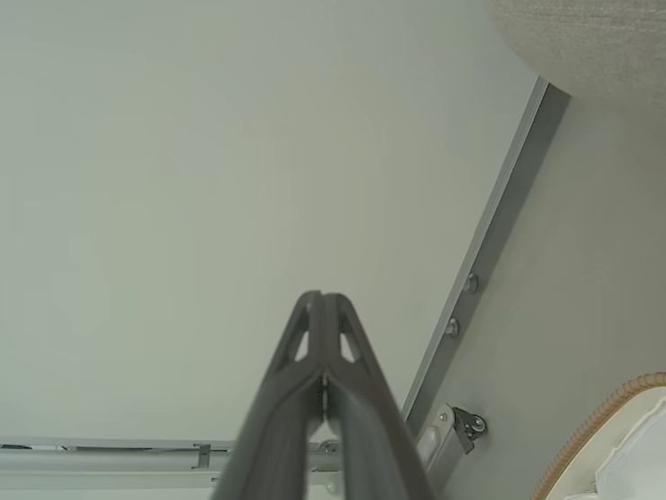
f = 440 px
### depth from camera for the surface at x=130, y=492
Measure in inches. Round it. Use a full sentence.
From where the picture was taken, the surface at x=130, y=492 is about 27in away.

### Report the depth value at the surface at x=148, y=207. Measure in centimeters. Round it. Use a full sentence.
The z-distance from the camera to the surface at x=148, y=207 is 62cm.

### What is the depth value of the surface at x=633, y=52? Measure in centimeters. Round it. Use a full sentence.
Along the camera's viewing axis, the surface at x=633, y=52 is 22cm out.

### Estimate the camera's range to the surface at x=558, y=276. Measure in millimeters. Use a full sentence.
Relative to the camera, the surface at x=558, y=276 sits at a depth of 661mm.

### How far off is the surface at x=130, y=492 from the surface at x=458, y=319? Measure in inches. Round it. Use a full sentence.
The surface at x=458, y=319 and the surface at x=130, y=492 are 27in apart.

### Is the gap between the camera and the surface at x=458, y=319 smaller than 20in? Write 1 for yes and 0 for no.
0

